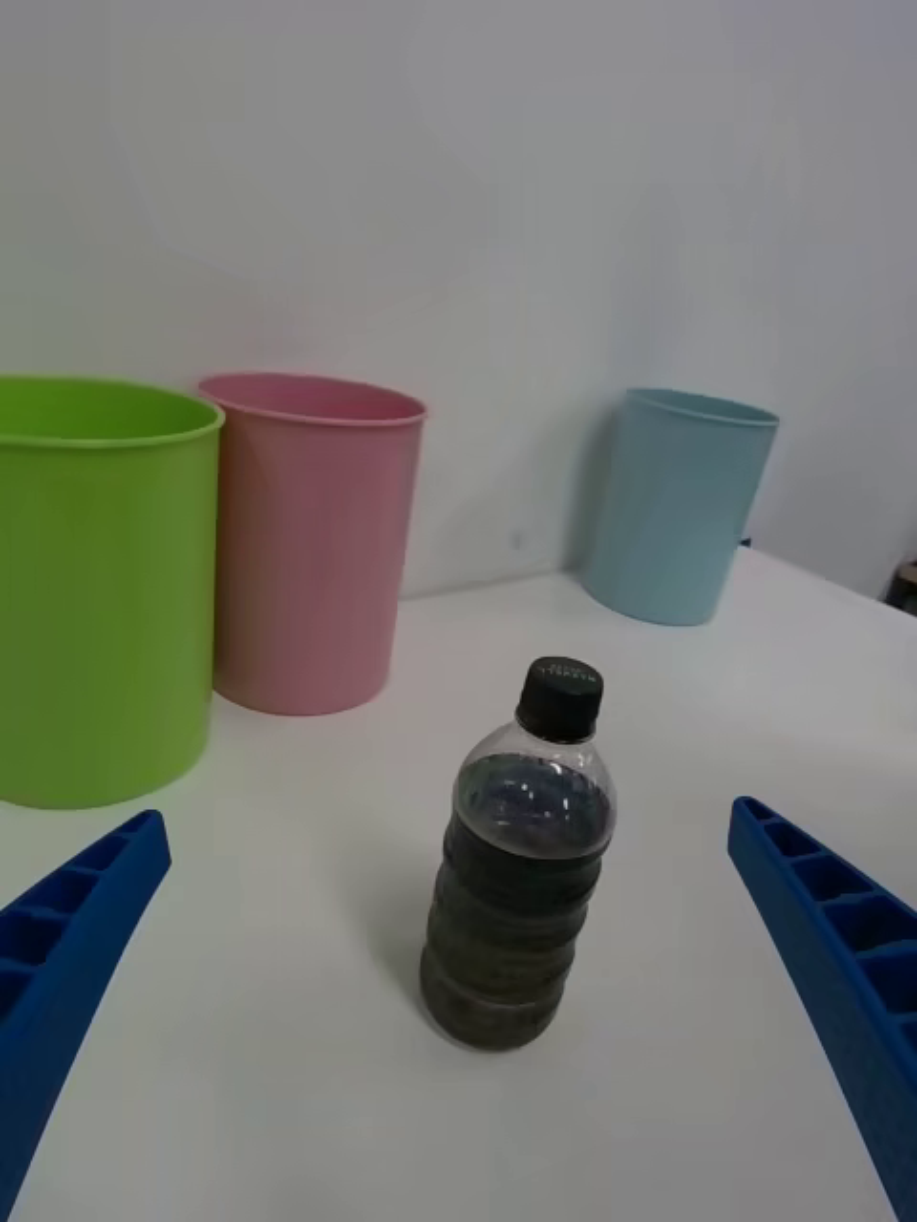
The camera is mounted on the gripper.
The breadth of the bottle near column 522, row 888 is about 6.5 centimetres.
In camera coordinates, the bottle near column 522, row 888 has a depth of 29.5 centimetres.
